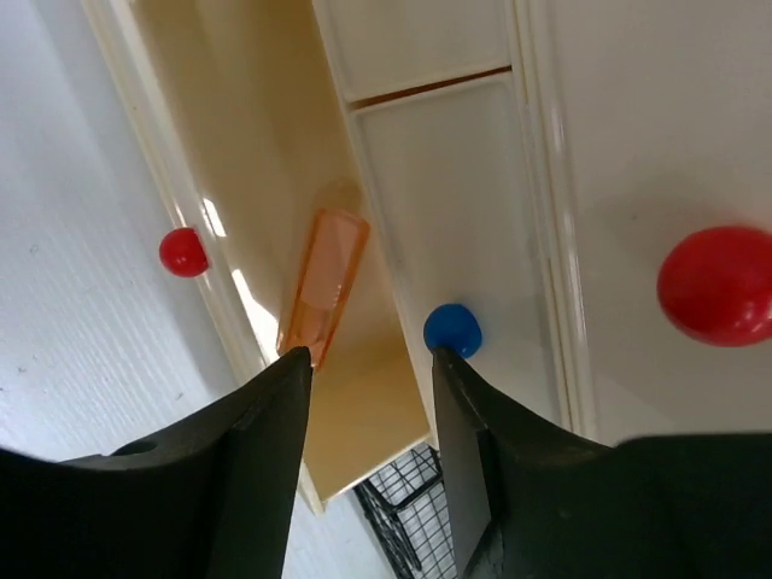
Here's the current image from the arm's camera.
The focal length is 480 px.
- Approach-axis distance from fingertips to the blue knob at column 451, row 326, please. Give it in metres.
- approximately 0.007m
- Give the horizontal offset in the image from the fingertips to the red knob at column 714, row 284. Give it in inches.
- 2.2in right
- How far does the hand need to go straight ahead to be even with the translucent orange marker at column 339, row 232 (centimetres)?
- approximately 10.0cm
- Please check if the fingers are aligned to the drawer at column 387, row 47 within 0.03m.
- no
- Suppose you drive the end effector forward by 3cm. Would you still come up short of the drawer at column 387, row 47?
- yes
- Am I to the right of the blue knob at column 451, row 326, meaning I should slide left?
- no
